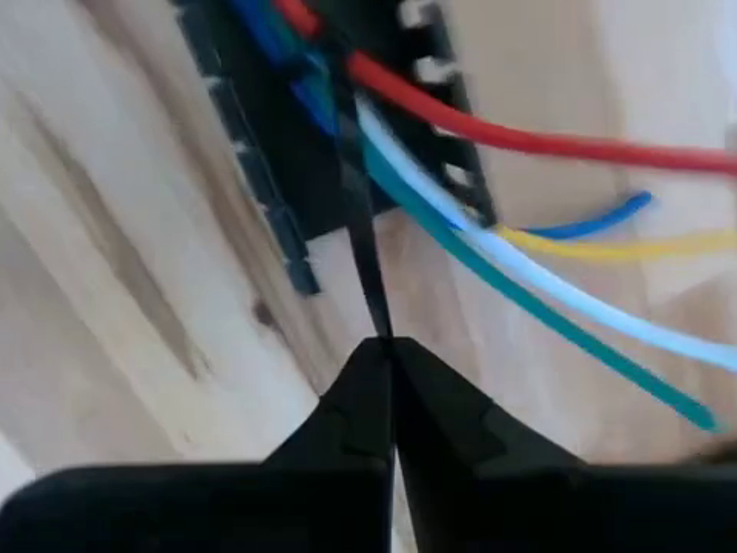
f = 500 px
Query: Give me the direct distance from the spot at (423, 312) to the spot at (585, 291). Report lengths in cm.
Result: about 6.1 cm
Query: Not the pixel distance, the real one: how far is the spot at (679, 409) from the spot at (496, 77) (cm)?
Result: about 15.7 cm
Query: Is the camera more than 6 cm away from the spot at (496, 77)? Yes or no?
Result: yes
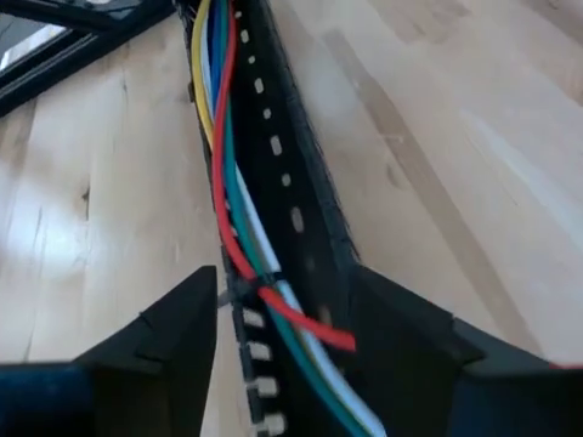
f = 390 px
Query: Give me the direct distance from the spot at (120, 55) to the spot at (448, 260). Report lengths in cm.
Result: about 41.2 cm
Query: Not the pixel distance, the real one: how far is the spot at (386, 83) from the spot at (193, 170) (cm)?
Result: about 14.6 cm
Query: Is the camera more than 8 cm away from the spot at (242, 406)? Yes or no?
Result: yes
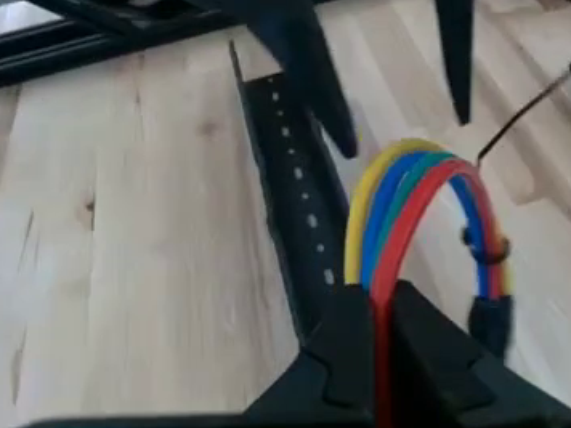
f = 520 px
Query: Give me the direct distance from the spot at (241, 15) to the spot at (230, 196). Report lengths in cm.
Result: about 24.8 cm
Query: Not the pixel distance, the real one: how far is the spot at (512, 23) from the spot at (289, 324) (cm)?
Result: about 36.4 cm
Query: Is the camera more than 20 cm away from the spot at (512, 23)? Yes or no?
Result: yes
